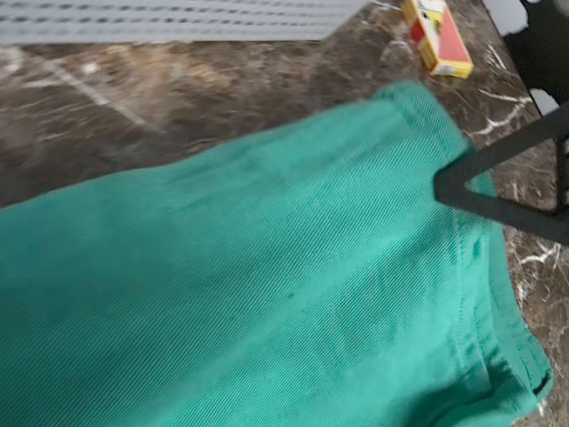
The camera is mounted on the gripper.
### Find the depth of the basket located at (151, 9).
31.5 centimetres

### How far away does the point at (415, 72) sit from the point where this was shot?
49.1 centimetres

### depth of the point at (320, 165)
20.6 centimetres

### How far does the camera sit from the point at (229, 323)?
19.6 centimetres

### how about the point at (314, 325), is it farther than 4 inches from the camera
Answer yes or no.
Yes

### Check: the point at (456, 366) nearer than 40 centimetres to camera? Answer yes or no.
Yes

